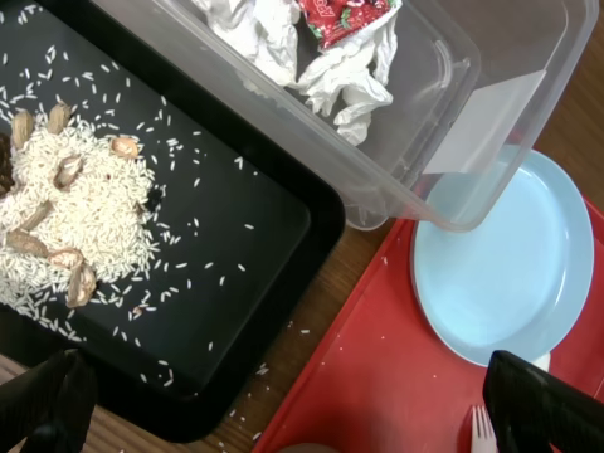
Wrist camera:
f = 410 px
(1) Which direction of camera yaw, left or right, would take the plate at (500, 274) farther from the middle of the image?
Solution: left
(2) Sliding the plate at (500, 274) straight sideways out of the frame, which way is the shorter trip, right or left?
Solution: right
